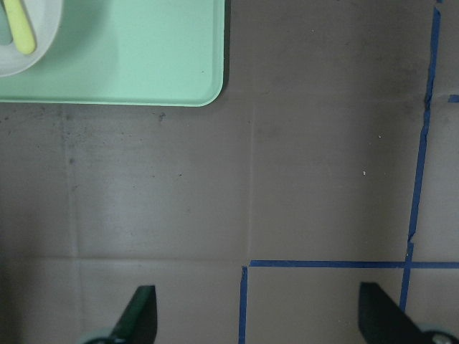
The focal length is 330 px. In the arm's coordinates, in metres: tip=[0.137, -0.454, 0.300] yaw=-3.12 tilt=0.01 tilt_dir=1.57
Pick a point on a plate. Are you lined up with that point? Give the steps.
Plate: pixel (45, 12)
Spot straight below the gripper: (240, 187)
Error right in the picture ≈ -0.239 m
Error up in the picture ≈ 0.229 m
Picture right, in the arm's axes = (cos(yaw), sin(yaw)) = (cos(-3.12), sin(-3.12)) = (-1.000, -0.022)
Picture up, in the arm's axes = (-sin(yaw), cos(yaw)) = (0.022, -1.000)
Move = error right × picture right + error up × picture up = -0.239 × (-1.000, -0.022) + 0.229 × (0.022, -1.000) = (0.244, -0.224) m
Goal = tip + move = (0.137, -0.454) + (0.244, -0.224) = (0.381, -0.678) m
Length of the move = √(0.244² + (-0.224)²) = 0.331 m
Lined up (within 0.02 m)? 0.331 ≥ 0.02, so no
